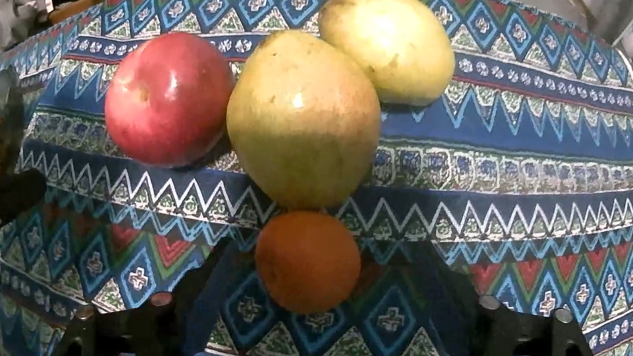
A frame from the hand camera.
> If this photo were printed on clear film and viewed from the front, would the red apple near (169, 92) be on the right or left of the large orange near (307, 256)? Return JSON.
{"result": "left"}
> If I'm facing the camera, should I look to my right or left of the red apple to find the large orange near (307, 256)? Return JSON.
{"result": "left"}
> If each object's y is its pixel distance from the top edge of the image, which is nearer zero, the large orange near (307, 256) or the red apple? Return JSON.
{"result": "the red apple"}
